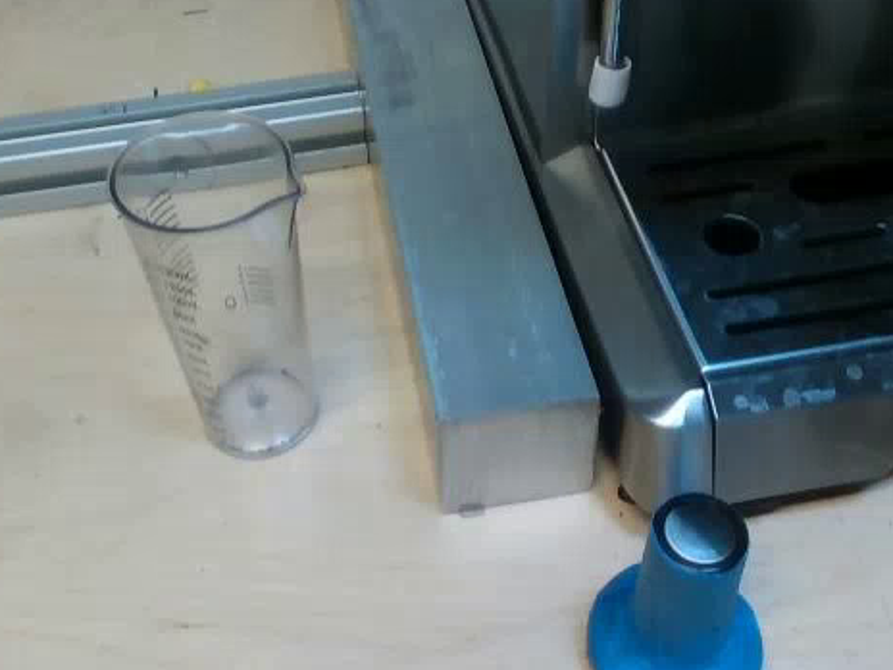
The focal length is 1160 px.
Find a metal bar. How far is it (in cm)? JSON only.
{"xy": [33, 162], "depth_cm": 48.1}
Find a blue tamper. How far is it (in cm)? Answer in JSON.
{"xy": [676, 645], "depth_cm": 32.0}
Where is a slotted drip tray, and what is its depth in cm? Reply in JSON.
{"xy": [841, 226], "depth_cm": 38.7}
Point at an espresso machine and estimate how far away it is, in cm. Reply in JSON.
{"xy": [753, 56], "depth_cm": 41.1}
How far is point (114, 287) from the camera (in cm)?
46.3
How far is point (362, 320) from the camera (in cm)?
44.5
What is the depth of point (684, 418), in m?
0.343
